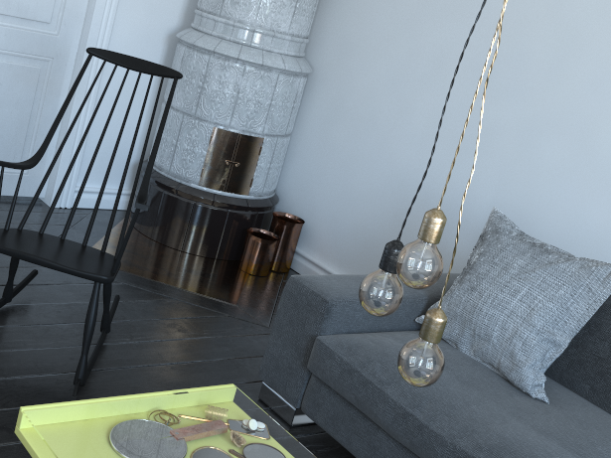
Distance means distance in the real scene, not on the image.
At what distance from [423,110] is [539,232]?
2.69ft

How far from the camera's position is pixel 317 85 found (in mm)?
4618

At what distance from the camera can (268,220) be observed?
15.3ft

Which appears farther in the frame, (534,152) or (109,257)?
(534,152)

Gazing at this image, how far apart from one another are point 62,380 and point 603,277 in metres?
1.81

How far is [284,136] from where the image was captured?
4.52 meters

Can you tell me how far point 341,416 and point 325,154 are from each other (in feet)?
6.48

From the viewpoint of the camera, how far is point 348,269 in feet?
14.5

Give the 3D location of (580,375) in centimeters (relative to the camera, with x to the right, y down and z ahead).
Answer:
(91, 48, 304)

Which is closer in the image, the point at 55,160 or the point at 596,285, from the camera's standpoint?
the point at 596,285

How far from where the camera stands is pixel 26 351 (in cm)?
298

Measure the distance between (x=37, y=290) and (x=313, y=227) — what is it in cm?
162

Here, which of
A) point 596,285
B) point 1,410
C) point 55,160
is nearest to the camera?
point 1,410

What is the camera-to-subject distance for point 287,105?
442 centimetres

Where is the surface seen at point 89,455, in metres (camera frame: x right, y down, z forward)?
(-2.60, 2.73, 10.57)

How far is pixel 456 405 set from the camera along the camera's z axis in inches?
106

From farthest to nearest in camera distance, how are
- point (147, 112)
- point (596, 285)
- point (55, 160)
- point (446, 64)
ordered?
point (147, 112)
point (446, 64)
point (55, 160)
point (596, 285)

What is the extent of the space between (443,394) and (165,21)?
2701mm

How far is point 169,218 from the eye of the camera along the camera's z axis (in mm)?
4423

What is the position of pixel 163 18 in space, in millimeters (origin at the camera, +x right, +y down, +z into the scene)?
(-753, -1119, 4546)

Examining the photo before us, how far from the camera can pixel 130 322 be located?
3.46m

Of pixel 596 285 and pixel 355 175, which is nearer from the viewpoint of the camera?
pixel 596 285

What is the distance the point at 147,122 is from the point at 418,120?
5.00ft
